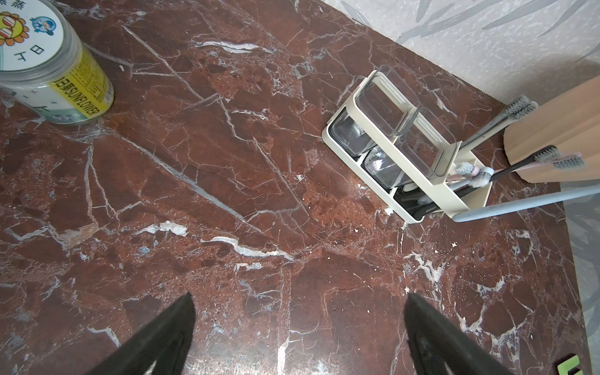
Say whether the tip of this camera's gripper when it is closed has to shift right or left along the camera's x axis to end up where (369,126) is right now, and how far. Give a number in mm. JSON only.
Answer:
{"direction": "right", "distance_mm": 93}

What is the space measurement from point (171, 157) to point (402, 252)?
0.39 metres

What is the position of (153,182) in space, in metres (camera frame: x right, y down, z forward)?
(-0.183, -0.005, 0.265)

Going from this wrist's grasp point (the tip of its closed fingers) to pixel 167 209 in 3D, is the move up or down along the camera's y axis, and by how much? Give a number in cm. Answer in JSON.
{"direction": "up", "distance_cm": 2.3}

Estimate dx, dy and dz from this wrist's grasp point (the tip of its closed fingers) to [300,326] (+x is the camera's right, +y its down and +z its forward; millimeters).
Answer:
(3, 127, 190)

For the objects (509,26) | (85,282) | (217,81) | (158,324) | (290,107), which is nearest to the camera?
(158,324)

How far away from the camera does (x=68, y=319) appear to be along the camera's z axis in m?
0.21

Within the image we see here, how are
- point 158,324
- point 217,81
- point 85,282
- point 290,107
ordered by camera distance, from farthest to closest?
point 290,107, point 217,81, point 85,282, point 158,324

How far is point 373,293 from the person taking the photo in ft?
1.08

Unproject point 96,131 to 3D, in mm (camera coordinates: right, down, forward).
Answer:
(-247, -63, 256)

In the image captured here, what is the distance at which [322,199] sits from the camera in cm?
33.6

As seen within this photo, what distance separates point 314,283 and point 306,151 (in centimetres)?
18.9

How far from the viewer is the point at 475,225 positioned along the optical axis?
43.7cm

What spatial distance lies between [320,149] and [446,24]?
0.40m

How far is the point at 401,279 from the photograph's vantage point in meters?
0.35

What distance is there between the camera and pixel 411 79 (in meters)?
0.47

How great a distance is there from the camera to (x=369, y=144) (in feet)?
1.16

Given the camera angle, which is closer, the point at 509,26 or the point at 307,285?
the point at 307,285

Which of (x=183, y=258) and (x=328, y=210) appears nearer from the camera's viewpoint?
(x=183, y=258)

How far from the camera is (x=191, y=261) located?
0.854 feet

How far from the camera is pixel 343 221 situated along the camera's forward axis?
1.115 ft

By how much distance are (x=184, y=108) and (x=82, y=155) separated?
126 millimetres

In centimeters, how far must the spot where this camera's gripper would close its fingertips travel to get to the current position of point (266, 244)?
20.5

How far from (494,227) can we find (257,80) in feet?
1.84

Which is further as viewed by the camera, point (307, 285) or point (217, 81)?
point (217, 81)

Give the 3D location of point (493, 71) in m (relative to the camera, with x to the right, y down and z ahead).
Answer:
(0.488, -0.270, 0.524)

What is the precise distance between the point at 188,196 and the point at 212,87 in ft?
0.52
